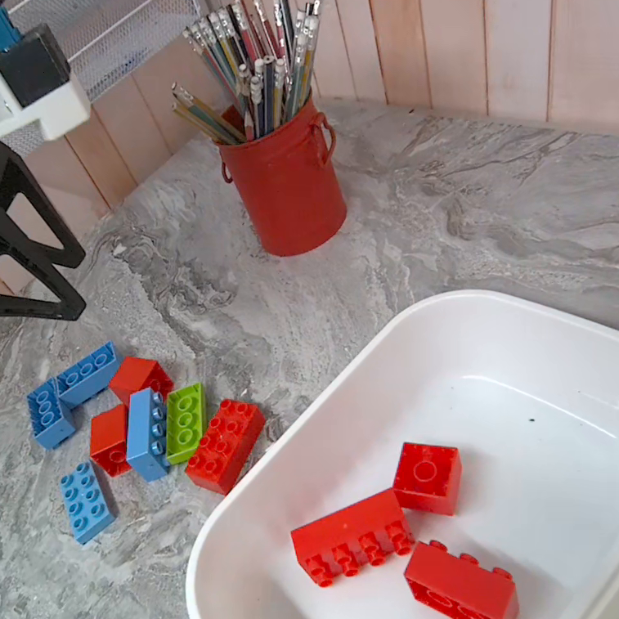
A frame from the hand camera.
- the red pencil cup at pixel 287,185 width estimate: 8.6 cm
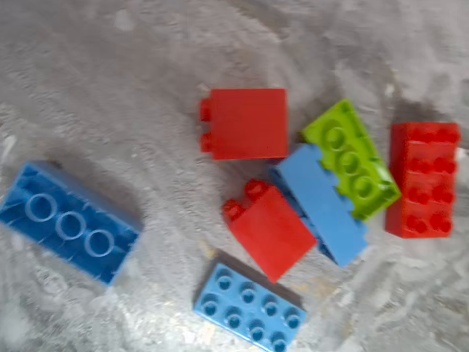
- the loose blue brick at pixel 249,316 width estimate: 3.0 cm
